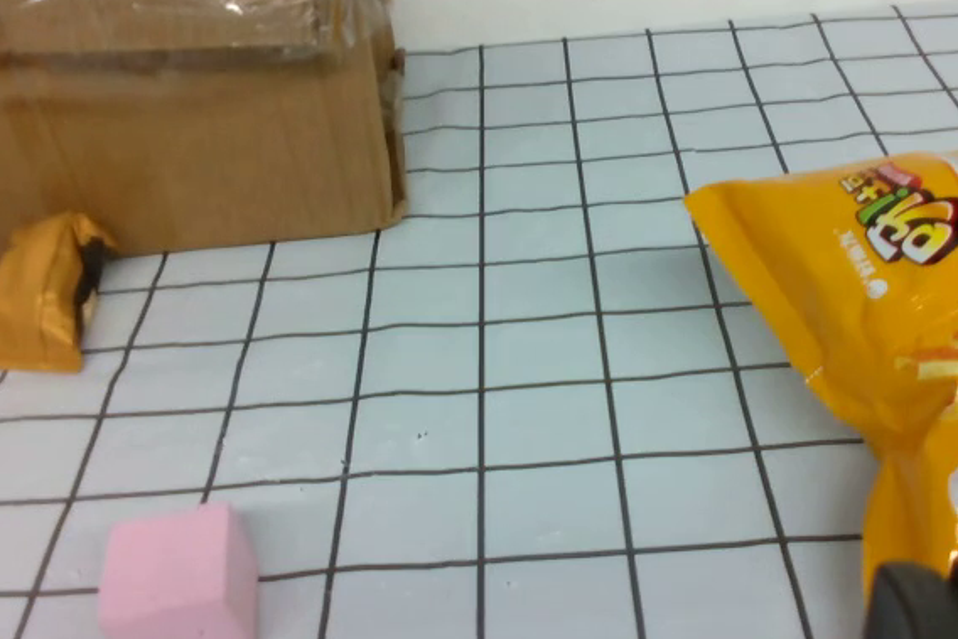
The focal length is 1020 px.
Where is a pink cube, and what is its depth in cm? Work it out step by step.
Location: (177, 590)
Edge pixels: (100, 609), (257, 576)
Apparent size = sqrt((257 - 100)^2 + (609 - 576)^2) = 160 px
Real size: about 4.9 cm
Depth = focal length * real size / apparent size = 1020 * 4.9 / 160 = 31.2 cm
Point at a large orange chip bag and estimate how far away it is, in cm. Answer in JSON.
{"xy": [913, 279], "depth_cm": 31.0}
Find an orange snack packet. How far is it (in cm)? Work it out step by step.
Location: (51, 267)
Edge pixels: (48, 369), (57, 216)
Apparent size = sqrt((57 - 48)^2 + (369 - 216)^2) = 153 px
Real size: about 6.6 cm
Depth = focal length * real size / apparent size = 1020 * 6.6 / 153 = 44.0 cm
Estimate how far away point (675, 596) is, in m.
0.324
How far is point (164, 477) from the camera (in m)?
0.368
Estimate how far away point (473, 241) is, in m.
0.463
